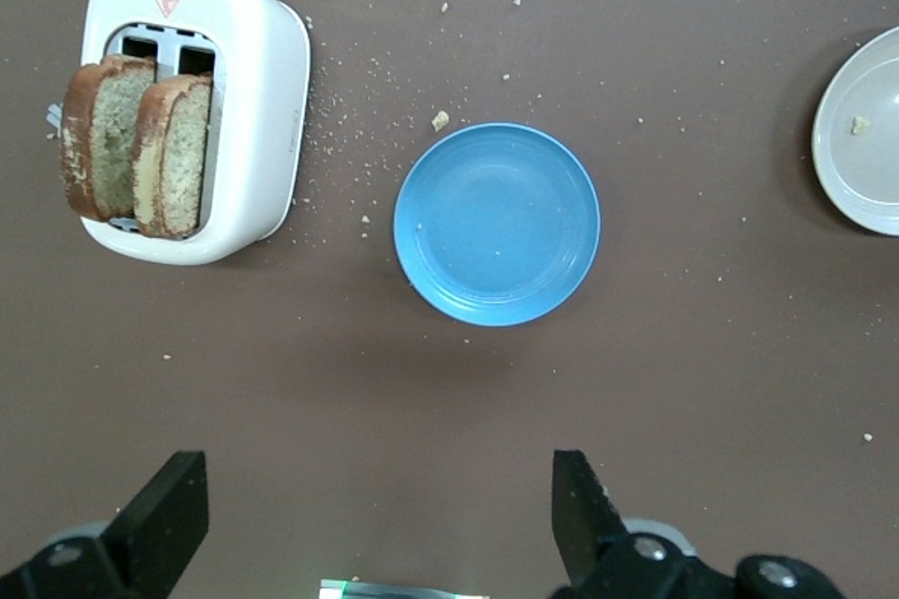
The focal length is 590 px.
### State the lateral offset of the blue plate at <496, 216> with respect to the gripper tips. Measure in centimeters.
Right: 8.5 cm.

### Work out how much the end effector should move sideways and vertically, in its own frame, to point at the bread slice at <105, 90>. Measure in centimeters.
Left: 18.4 cm and up: 13.8 cm.

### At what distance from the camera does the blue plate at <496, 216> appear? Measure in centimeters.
58.1 cm.

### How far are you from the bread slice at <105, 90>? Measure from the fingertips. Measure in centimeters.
31.0 cm.

